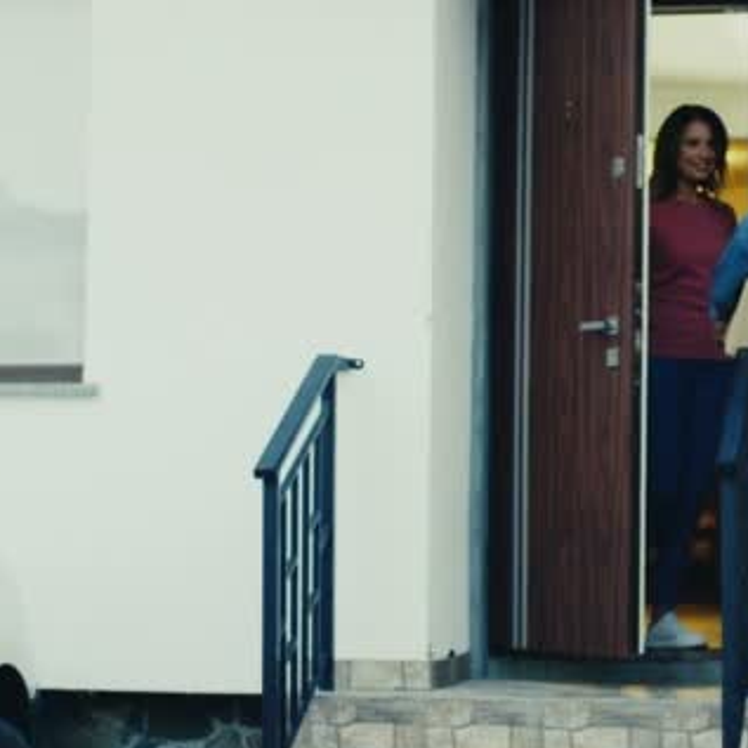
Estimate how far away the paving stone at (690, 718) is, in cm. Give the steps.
Endpoints: (661, 720), (719, 719)
Actual size ≈ 16.6 cm
Size in pixels = √((719 − 661)² + (720 − 719)²) = 58 px
Focal length ≈ 4360 px
Distance from the camera = focal length × actual size ÷ size in pixels = 4360 × 16.6 ÷ 58 = 1247.9 cm
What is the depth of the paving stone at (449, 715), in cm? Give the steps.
Endpoints: (425, 717), (474, 718)
Actual size ≈ 14.3 cm
Size in pixels = √((474 − 425)² + (718 − 717)²) = 49 px
Distance from the camera = focal length × actual size ÷ size in pixels = 4360 × 14.3 ÷ 49 = 1272.4 cm
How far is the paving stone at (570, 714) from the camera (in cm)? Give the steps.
Endpoints: (543, 721), (590, 724)
Actual size ≈ 13.4 cm
Size in pixels = √((590 − 543)² + (724 − 721)²) = 47 px
Distance from the camera = focal length × actual size ÷ size in pixels = 4360 × 13.4 ÷ 47 = 1243.1 cm
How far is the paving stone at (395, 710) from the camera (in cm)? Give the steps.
Endpoints: (339, 705), (438, 703)
Actual size ≈ 28.8 cm
Size in pixels = √((438 − 339)² + (705 − 703)²) = 99 px
Distance from the camera = focal length × actual size ÷ size in pixels = 4360 × 28.8 ÷ 99 = 1268.4 cm
